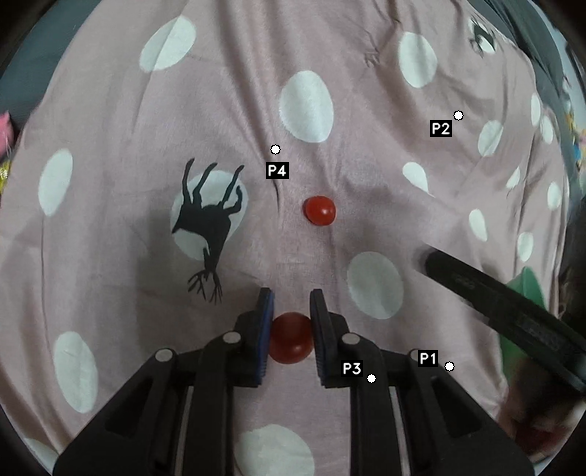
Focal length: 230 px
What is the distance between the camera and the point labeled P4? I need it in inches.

Around 7.1 inches.

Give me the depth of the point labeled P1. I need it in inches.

Roughly 6.6 inches.

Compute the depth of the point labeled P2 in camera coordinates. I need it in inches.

Roughly 8.5 inches.

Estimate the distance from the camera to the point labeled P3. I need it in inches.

Depth: 2.2 inches.

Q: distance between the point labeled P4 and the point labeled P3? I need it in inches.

My estimate is 6.9 inches.

